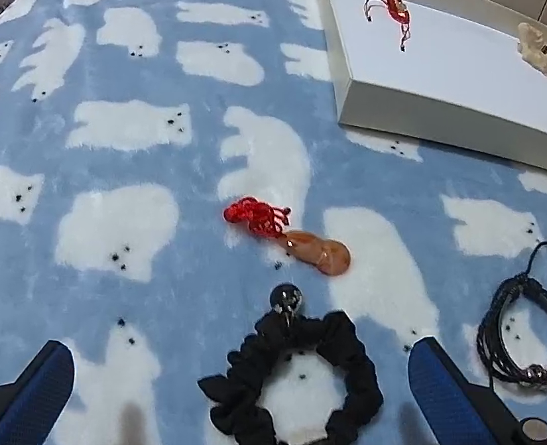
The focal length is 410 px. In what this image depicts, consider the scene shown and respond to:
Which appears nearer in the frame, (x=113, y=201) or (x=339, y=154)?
(x=113, y=201)

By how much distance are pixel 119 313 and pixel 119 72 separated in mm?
168

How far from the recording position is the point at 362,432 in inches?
5.76

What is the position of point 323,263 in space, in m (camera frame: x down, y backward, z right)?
(0.019, -0.186, 0.023)

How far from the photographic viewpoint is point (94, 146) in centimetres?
20.7

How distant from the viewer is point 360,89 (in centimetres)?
22.1

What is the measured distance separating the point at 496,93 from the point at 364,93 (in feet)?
0.563

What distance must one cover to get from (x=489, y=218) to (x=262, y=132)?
145 millimetres

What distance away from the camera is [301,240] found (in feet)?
0.622

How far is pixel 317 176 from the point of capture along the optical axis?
0.218 m

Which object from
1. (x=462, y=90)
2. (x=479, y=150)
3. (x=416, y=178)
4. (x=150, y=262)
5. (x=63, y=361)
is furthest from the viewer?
(x=462, y=90)

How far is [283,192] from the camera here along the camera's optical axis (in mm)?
208

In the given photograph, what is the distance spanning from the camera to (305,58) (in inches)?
11.07

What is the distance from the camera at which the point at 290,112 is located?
243 mm

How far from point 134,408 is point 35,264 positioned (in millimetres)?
80

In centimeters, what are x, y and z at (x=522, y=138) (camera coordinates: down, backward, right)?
(-5.7, -23.8, 17.1)

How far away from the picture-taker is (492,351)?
0.544 ft

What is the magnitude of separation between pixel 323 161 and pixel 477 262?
0.102 m

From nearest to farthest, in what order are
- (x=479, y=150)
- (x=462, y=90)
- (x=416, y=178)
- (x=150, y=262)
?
(x=150, y=262), (x=416, y=178), (x=479, y=150), (x=462, y=90)

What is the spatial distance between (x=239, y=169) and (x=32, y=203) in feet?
0.359

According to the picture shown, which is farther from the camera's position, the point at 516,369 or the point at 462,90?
the point at 462,90

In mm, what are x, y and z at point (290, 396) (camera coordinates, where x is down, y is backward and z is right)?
(69, -152, 7)

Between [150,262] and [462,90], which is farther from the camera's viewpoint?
[462,90]
